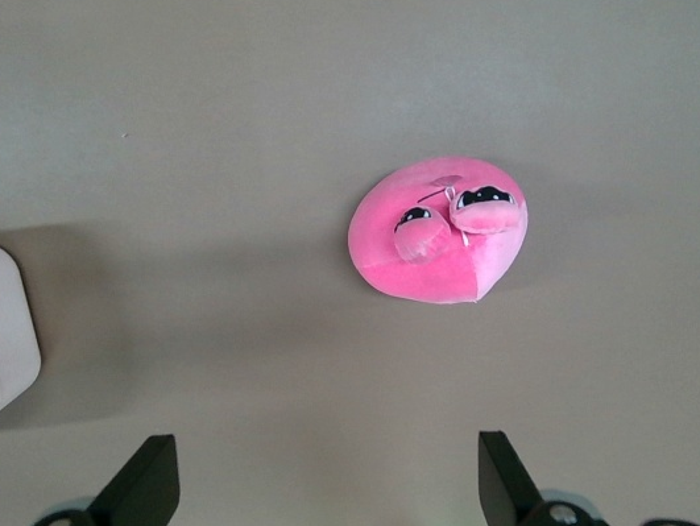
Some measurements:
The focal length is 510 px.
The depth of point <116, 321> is 0.654 m.
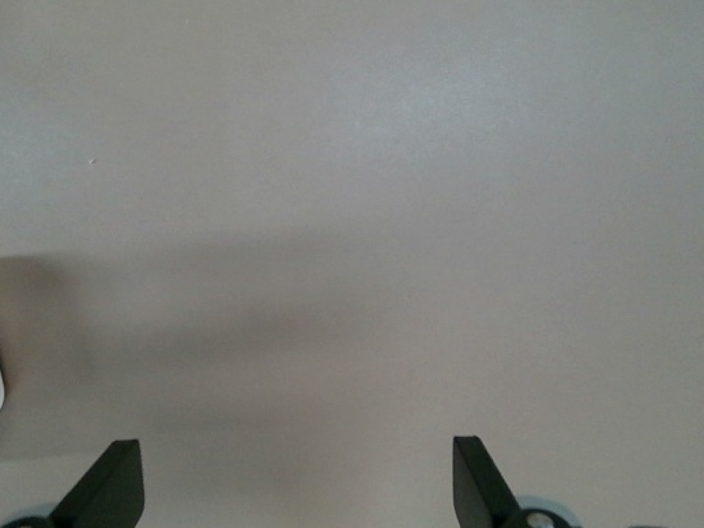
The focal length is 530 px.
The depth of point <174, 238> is 0.605 m.
